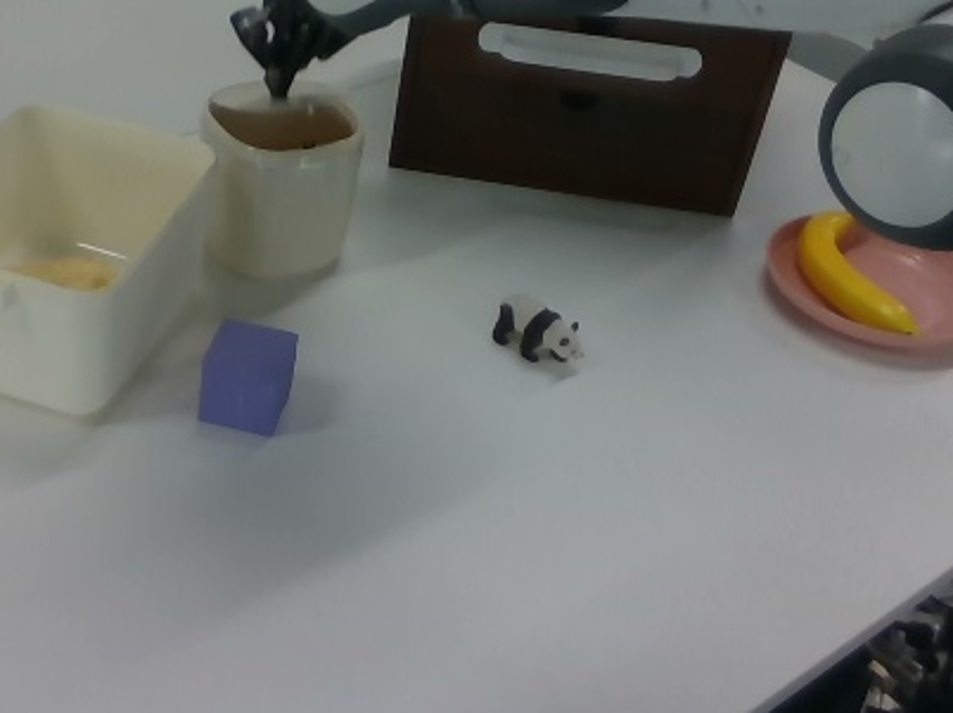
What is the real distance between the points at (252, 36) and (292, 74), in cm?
8.2
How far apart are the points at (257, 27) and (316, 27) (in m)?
0.051
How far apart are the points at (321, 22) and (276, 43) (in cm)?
5.0
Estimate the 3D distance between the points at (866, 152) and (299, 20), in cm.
56.1
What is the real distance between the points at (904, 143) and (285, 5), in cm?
57.2
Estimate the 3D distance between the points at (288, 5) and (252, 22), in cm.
3.2
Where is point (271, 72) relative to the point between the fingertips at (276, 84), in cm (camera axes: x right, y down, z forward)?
-0.4, -0.7, -2.7
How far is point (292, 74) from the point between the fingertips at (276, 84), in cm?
2.9
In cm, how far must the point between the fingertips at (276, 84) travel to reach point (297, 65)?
4.1
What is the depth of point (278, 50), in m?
1.178
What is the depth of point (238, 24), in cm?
113.0
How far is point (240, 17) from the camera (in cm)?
113.0
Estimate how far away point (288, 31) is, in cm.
114.3
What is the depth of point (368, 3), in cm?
89.3
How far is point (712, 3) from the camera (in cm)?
76.7
